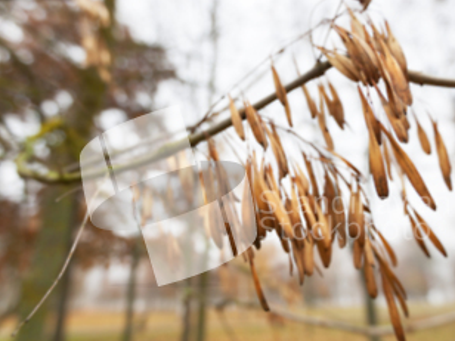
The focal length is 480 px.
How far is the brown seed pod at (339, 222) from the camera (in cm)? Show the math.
Edge pixels: (337, 189), (343, 247)
True size ≈ 3.0 cm
Size in the image = √((343 − 337)² + (247 − 189)²) = 58 px
Depth = focal length × true size / size in the image = 480 × 3.0 / 58 = 24.8 cm
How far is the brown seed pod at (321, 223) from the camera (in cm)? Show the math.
Edge pixels: (315, 199), (329, 246)
True size ≈ 2.3 cm
Size in the image = √((329 − 315)² + (246 − 199)²) = 49 px
Depth = focal length × true size / size in the image = 480 × 2.3 / 49 = 22.5 cm
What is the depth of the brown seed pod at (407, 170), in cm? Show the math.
Edge pixels: (382, 125), (433, 209)
True size ≈ 4.7 cm
Size in the image = √((433 − 382)² + (209 − 125)²) = 98 px
Depth = focal length × true size / size in the image = 480 × 4.7 / 98 = 23.0 cm
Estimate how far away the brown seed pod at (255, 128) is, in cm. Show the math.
Edge pixels: (244, 100), (266, 148)
True size ≈ 2.6 cm
Size in the image = √((266 − 244)² + (148 − 100)²) = 53 px
Depth = focal length × true size / size in the image = 480 × 2.6 / 53 = 23.5 cm
